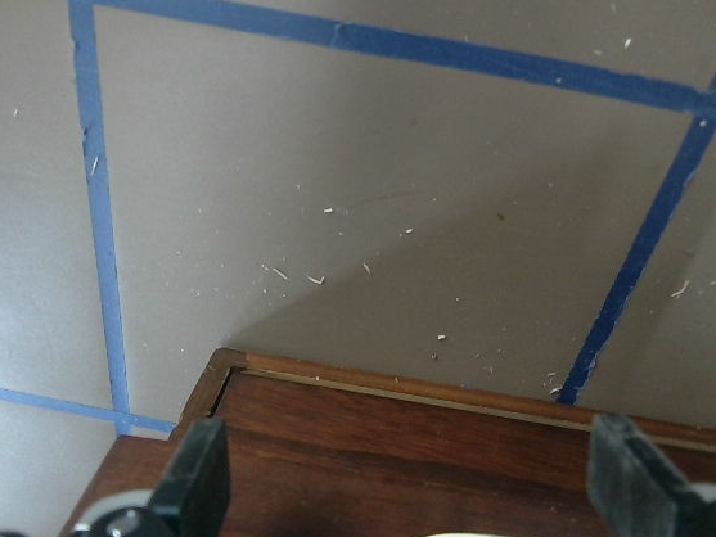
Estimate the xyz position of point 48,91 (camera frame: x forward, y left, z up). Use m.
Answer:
(0.245, 0.125, 0.072)

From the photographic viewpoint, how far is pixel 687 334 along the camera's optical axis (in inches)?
10.74

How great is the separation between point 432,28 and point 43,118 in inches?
6.43

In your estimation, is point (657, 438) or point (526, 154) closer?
point (526, 154)

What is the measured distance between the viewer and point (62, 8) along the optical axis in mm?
226

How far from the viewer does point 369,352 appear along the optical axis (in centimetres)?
29.8

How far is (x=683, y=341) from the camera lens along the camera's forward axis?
0.28 meters

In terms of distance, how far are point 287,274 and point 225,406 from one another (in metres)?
0.07

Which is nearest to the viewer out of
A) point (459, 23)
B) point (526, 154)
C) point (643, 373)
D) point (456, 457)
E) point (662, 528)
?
point (662, 528)

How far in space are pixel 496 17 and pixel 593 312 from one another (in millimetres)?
137

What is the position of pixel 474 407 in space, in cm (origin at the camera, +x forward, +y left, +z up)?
(29.0, -5.7, -6.8)

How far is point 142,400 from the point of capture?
0.34m

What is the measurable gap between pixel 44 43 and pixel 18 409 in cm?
22.4

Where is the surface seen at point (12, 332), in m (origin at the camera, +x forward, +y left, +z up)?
(0.321, 0.184, -0.034)

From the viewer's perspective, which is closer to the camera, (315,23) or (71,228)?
(315,23)

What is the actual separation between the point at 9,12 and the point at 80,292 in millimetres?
130

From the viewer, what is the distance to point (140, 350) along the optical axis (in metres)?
0.32

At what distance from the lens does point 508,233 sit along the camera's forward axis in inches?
10.03

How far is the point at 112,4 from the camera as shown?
223 mm

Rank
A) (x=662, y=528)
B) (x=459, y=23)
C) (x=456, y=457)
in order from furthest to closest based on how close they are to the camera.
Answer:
1. (x=456, y=457)
2. (x=459, y=23)
3. (x=662, y=528)

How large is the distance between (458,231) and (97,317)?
0.616 feet

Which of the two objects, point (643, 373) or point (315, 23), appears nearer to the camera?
point (315, 23)

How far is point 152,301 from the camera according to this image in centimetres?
29.7
